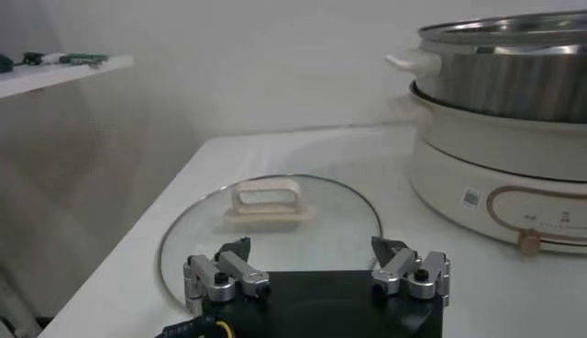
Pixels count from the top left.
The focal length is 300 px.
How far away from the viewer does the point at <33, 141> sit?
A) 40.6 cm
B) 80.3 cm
B
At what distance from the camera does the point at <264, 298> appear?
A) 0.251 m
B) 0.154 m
B
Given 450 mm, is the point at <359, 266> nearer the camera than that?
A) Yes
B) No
A
